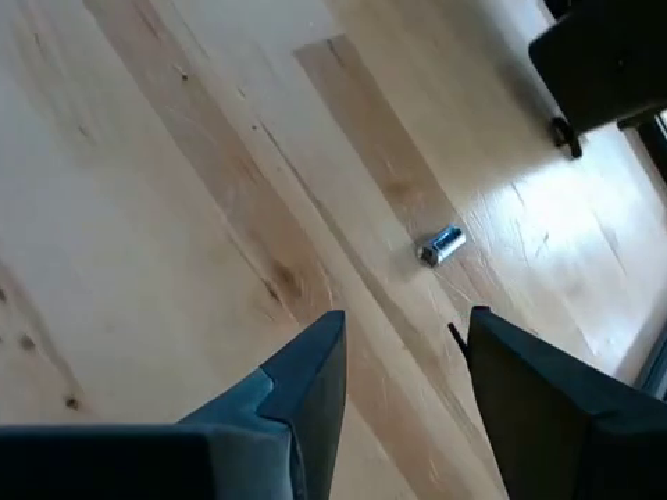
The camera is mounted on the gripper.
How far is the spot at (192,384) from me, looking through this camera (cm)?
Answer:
19.4 cm
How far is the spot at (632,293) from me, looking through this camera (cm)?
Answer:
35.7 cm
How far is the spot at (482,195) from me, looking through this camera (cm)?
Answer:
30.1 cm
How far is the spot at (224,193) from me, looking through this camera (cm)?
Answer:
22.0 cm
